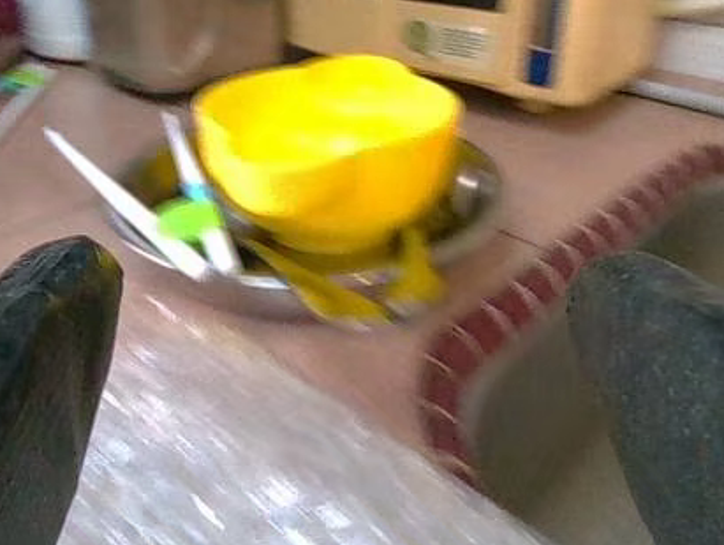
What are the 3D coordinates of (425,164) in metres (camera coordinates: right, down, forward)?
(0.023, -0.040, 0.263)

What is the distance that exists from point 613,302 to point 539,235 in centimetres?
22.7

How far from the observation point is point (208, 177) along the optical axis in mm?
270

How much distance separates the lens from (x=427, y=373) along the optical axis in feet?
0.774

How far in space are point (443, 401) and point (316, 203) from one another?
3.00 inches

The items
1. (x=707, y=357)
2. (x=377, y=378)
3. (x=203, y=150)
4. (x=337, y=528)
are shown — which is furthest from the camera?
(x=203, y=150)

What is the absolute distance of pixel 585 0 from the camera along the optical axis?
1.152ft

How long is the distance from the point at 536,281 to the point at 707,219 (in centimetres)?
14.6

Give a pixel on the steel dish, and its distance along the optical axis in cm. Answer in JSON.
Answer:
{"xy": [465, 194], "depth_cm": 28.7}

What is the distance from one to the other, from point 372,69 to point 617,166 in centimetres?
13.6

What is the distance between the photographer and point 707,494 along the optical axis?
75 mm

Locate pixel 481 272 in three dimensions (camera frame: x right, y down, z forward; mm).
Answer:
(46, 0, 284)

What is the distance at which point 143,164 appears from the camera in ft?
0.981

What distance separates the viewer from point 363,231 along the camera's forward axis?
265 millimetres

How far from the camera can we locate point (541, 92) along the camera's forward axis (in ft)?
1.246

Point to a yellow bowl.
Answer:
(330, 145)

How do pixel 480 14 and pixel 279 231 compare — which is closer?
pixel 279 231

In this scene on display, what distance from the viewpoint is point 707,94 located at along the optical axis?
1.481 ft

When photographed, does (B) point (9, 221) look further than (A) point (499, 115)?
No
